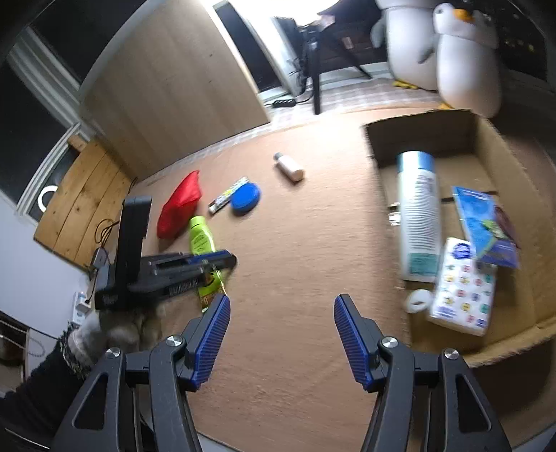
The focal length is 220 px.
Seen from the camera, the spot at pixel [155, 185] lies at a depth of 587 millimeters.
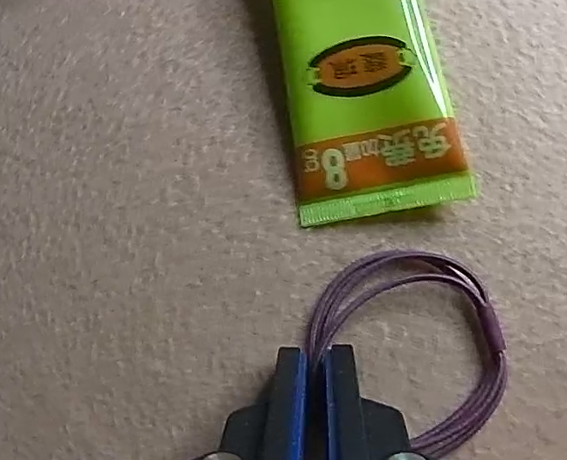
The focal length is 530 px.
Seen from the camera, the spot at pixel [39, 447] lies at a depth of 137 millimeters.
